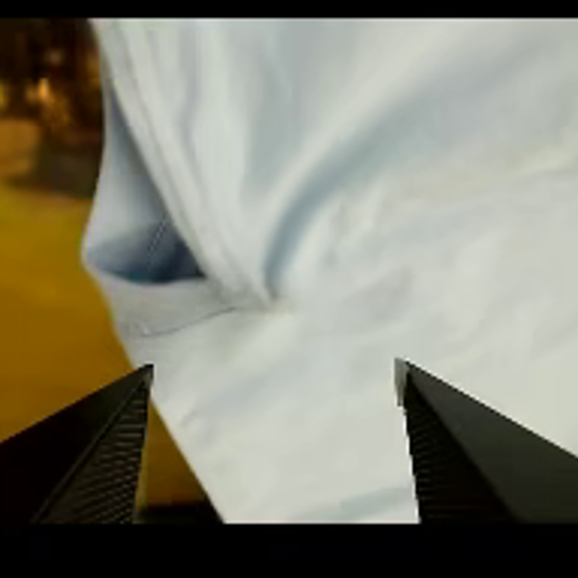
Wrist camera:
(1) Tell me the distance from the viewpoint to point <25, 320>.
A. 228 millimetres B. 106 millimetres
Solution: A. 228 millimetres
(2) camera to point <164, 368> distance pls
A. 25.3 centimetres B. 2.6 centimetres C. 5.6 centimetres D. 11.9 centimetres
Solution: A. 25.3 centimetres
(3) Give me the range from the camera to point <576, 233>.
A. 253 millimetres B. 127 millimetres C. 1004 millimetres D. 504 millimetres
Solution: A. 253 millimetres
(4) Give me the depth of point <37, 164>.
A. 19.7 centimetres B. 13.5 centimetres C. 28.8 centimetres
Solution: A. 19.7 centimetres
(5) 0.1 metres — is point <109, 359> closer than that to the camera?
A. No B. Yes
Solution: A. No
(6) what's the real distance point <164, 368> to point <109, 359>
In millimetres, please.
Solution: 20 millimetres.
